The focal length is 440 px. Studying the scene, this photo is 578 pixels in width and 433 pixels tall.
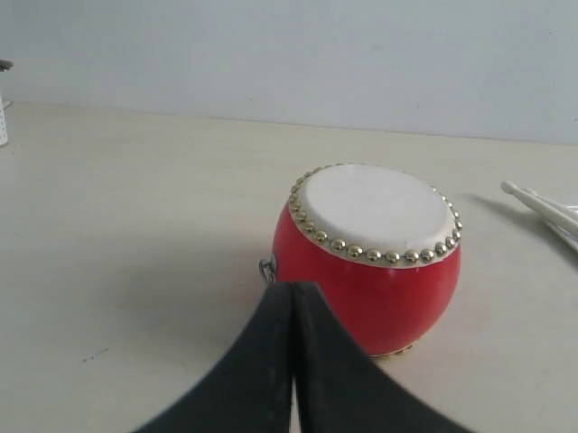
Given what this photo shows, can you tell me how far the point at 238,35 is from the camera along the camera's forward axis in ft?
1.998

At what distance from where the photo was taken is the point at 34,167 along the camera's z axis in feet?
1.668

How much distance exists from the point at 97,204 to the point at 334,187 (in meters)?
0.268

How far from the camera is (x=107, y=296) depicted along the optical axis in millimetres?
358

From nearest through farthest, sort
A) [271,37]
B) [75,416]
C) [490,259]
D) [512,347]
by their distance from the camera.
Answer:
1. [75,416]
2. [512,347]
3. [490,259]
4. [271,37]

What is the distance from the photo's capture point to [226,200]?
48.8 centimetres

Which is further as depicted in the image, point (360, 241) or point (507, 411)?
point (507, 411)

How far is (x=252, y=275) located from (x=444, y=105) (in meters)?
0.439

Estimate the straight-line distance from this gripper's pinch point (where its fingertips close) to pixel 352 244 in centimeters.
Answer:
16.3

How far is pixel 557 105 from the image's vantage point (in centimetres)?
67.4

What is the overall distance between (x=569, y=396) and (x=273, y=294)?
0.317 m

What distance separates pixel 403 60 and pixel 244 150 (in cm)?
26.0

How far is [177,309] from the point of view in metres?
0.352

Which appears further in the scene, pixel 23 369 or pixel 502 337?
pixel 502 337

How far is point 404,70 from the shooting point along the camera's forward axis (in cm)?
64.1

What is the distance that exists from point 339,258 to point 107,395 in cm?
17.3

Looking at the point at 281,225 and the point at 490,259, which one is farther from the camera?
the point at 490,259

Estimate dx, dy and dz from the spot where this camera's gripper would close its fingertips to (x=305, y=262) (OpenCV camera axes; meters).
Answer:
(0.011, 0.012, 0.175)

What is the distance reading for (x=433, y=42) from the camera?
2.035ft

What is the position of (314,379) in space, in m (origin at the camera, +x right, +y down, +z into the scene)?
(0.004, 0.030, 0.073)

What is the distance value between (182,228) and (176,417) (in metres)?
0.388

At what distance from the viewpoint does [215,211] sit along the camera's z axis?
470mm

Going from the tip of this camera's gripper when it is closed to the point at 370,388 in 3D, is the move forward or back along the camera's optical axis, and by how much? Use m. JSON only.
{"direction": "back", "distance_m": 0.050}

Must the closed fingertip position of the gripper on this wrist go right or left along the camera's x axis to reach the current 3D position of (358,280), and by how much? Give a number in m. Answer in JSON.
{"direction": "right", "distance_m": 0.043}

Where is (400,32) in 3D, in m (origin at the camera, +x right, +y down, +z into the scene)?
(0.155, -0.224, 0.612)

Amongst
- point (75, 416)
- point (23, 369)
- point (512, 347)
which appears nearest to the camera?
point (75, 416)

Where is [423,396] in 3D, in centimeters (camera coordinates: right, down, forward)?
(9.3, 13.8, 30.8)
